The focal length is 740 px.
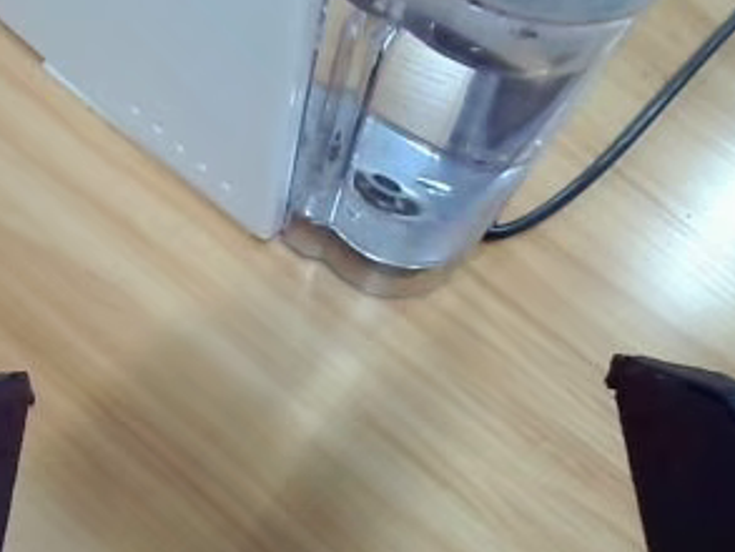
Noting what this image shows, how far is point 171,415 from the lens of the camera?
0.268m

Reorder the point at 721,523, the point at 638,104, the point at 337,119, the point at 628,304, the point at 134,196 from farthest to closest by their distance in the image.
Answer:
1. the point at 638,104
2. the point at 628,304
3. the point at 134,196
4. the point at 337,119
5. the point at 721,523

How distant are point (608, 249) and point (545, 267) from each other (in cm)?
3.3

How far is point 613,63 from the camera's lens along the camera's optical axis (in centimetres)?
40.4

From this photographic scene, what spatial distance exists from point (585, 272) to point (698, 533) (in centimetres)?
25.1

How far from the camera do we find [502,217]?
13.59 inches

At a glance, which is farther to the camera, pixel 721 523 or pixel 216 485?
pixel 216 485

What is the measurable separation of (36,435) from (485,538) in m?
0.169

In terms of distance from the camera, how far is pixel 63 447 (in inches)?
9.97

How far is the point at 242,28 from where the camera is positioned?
0.756ft

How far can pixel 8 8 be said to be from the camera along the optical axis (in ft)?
1.032

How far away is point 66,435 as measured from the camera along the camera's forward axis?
0.256 m

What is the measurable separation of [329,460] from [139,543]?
2.97 inches

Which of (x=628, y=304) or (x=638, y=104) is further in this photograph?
(x=638, y=104)

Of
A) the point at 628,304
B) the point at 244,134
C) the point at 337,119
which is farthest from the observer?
the point at 628,304

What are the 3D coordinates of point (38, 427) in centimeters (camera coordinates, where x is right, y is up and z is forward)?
(-11.8, -5.3, 25.5)

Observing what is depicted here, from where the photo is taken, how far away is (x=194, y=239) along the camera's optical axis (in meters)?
0.307

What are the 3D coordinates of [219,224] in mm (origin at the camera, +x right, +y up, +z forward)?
(-61, 21, 312)

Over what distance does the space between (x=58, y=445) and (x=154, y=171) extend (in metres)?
0.123

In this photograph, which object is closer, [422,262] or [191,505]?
[191,505]

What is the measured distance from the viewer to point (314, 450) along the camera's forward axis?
10.75 inches

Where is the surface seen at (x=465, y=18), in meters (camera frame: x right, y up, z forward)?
(0.023, 0.059, 0.193)
